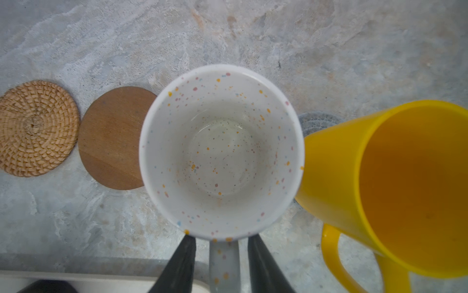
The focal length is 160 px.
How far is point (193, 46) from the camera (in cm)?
20.4
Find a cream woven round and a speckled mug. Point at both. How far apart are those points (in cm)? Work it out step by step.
Cream woven round: at (39, 115), depth ~ 19.4 cm
Speckled mug: at (221, 139), depth ~ 17.7 cm
Gap across the image ~ 21.7 cm
Depth gap = 19.4 - 17.7 = 1.7 cm
Total distance = sqrt(gap across the image**2 + depth gap**2) = sqrt(21.7**2 + 1.7**2) = 21.8 cm
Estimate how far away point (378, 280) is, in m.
0.172
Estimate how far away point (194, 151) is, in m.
0.175
